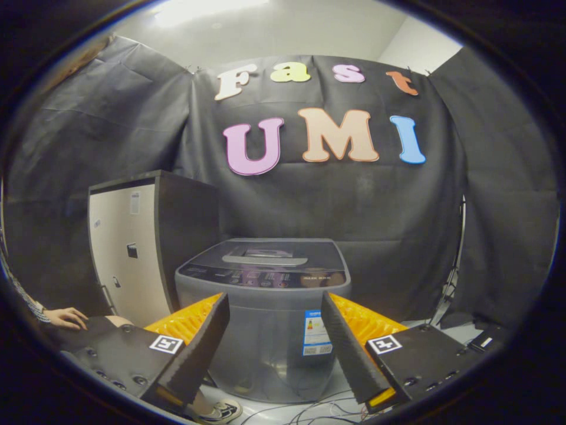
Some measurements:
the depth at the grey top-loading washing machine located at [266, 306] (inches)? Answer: around 11.9 in
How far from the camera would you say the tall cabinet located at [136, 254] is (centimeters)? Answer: around 34.9 cm
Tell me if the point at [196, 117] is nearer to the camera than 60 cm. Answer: no
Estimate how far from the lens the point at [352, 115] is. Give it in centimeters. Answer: around 73.6 cm
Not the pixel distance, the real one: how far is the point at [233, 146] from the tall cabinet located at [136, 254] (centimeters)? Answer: around 66.7 cm
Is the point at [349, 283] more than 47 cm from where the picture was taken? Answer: no
